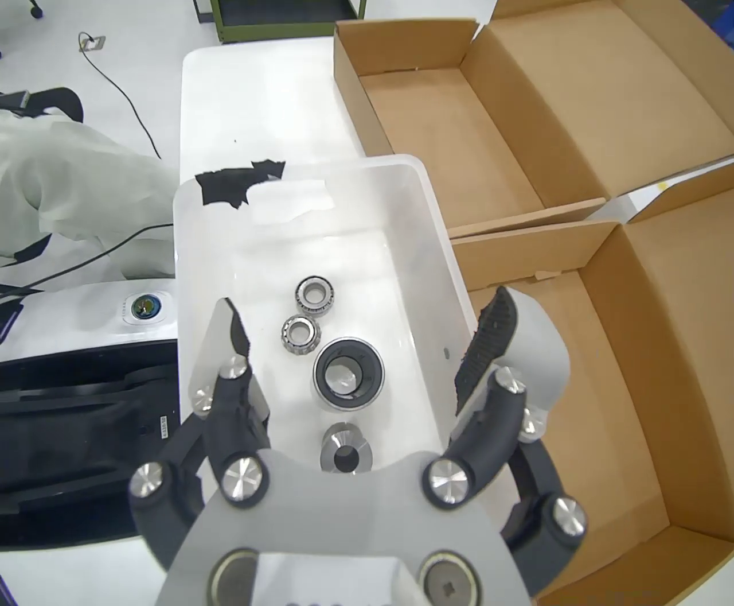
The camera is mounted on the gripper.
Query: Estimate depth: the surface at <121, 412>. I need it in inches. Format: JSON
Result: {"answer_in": 19.6}
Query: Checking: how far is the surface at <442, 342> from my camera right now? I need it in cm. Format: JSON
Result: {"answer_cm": 22.4}
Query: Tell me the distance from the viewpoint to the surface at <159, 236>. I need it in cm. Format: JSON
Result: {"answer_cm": 48.2}
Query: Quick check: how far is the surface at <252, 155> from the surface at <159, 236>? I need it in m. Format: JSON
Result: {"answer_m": 0.286}
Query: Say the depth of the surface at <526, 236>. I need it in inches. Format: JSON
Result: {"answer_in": 9.7}
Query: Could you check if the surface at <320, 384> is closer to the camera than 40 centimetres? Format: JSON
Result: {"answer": true}
